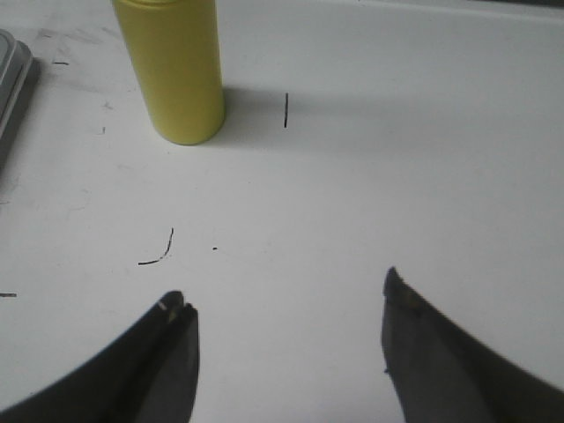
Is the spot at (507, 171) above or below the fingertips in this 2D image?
above
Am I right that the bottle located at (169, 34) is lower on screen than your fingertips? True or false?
false
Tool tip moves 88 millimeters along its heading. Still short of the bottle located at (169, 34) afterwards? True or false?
true
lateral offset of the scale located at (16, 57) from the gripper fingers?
219 millimeters left
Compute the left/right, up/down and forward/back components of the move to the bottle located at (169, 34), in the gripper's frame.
71 millimeters left, 72 millimeters up, 184 millimeters forward
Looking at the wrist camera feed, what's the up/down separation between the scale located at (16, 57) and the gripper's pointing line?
55 millimeters up
